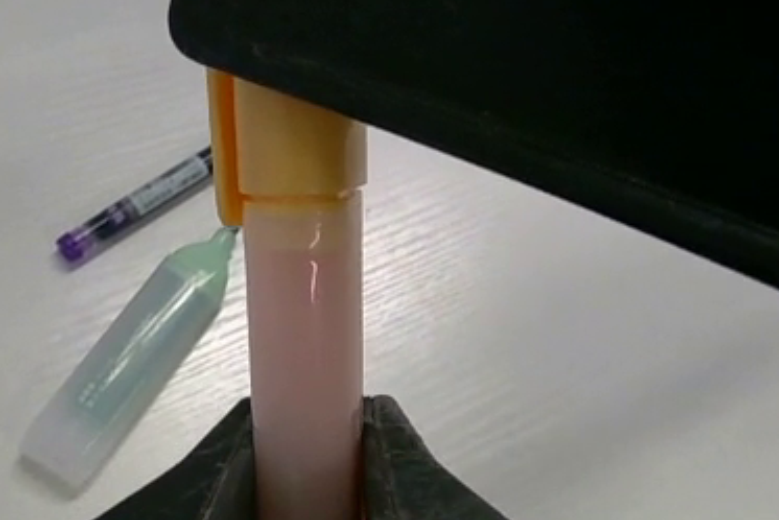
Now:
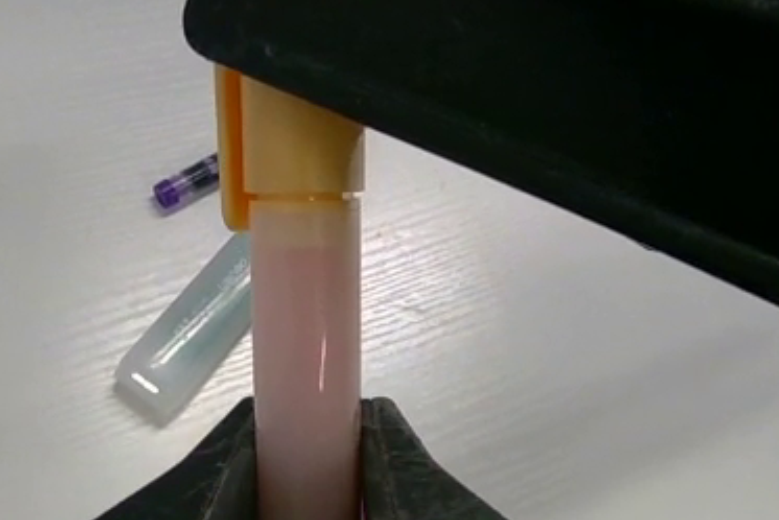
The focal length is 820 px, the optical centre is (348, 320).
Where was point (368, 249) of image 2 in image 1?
hidden
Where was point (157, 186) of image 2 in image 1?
[60, 240]
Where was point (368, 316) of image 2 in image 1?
hidden
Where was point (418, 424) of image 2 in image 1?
hidden
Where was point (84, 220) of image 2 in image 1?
out of view
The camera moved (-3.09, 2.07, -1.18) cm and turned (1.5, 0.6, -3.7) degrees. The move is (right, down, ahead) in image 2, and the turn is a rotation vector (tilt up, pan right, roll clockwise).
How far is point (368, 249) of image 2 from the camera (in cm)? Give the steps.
Same point in image 1: hidden, so can't triangulate
Depth ≈ 30.0 cm
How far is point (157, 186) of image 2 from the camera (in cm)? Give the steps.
Same point in image 1: (60, 240)
Lens distortion: small
Without the rotation = (60, 240) rotated by (-1.5, -0.6, 3.7) degrees = (56, 243)
Shift in x = 56 - 157 = -101 px
Pixels from centre = 56 - 348 = -292 px
Depth = (focal length * move right - pixels from centre * move ahead) / shift = (820 * (-3.09) - (-292) * (-1.18)) / (-101) = (-2533.8 - 344.56) / (-101) = -2878.36 / (-101) = 28.5 cm
